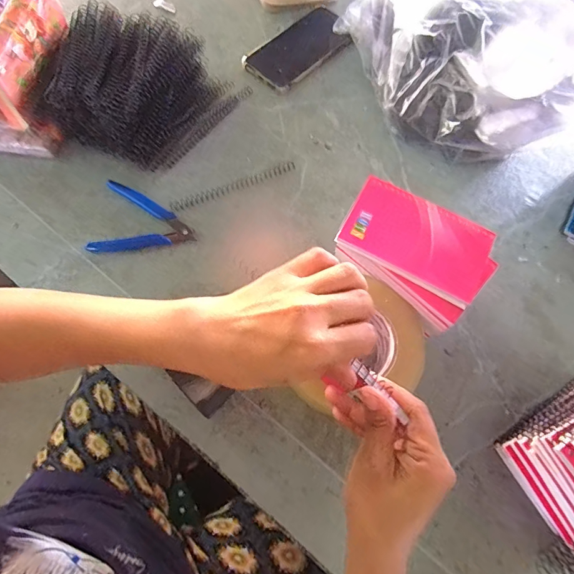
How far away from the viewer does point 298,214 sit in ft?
1.530

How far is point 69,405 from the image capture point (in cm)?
50.8

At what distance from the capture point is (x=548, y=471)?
13.03 inches

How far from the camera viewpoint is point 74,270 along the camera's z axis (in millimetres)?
420

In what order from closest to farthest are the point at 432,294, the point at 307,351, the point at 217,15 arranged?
the point at 307,351 → the point at 432,294 → the point at 217,15

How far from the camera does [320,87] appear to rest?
533mm

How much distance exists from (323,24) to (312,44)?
0.043 m

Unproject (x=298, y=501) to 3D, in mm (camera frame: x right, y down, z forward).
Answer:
(9, 191, 371)

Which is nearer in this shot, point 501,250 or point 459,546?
point 459,546

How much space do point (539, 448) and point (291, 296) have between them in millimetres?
247

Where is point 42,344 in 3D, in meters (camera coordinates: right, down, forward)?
(-0.169, 0.039, 0.265)

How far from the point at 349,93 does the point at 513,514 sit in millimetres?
511

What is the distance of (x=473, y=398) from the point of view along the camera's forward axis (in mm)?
412

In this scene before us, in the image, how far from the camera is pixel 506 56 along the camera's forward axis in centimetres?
43.1

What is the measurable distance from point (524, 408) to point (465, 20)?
422mm

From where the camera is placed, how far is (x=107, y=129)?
414mm

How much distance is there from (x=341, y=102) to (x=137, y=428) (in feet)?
1.660

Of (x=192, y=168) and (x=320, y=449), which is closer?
(x=320, y=449)

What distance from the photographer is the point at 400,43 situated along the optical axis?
513mm

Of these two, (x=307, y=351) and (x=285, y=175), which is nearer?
(x=307, y=351)

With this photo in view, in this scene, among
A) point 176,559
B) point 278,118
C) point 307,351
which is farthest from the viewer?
point 278,118

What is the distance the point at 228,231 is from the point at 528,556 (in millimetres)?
413

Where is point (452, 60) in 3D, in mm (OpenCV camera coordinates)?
(203, -280, 477)
